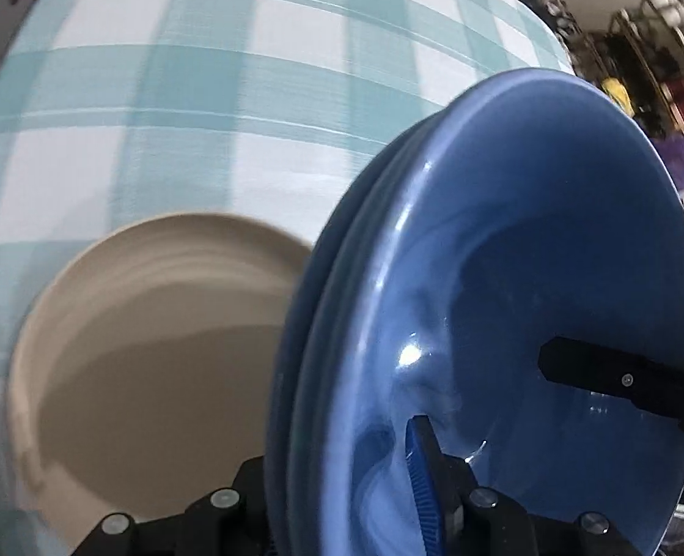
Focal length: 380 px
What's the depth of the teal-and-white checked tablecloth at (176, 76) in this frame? roughly 20.0 cm
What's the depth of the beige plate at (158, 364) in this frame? roughly 16.4 cm
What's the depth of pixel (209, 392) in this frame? roughly 17.3 cm
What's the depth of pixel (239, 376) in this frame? roughly 17.9 cm
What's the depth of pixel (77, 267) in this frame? roughly 13.2 cm
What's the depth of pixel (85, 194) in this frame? roughly 16.8 cm
